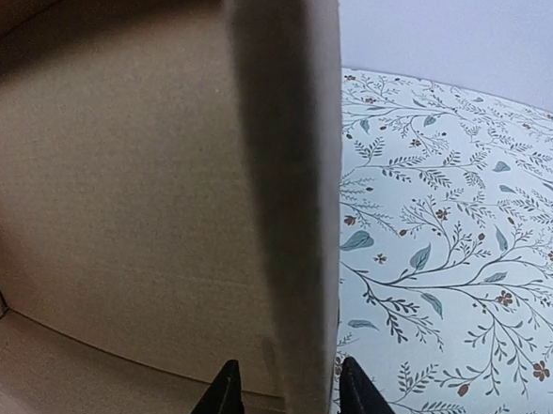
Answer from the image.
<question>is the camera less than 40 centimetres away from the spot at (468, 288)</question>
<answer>Yes.</answer>
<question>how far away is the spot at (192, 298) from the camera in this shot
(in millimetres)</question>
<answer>125 millimetres.</answer>
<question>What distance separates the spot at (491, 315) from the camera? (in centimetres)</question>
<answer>22 centimetres.</answer>
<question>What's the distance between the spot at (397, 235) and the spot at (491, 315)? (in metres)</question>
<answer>0.12 metres.</answer>
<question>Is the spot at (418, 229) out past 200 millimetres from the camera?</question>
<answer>Yes.</answer>
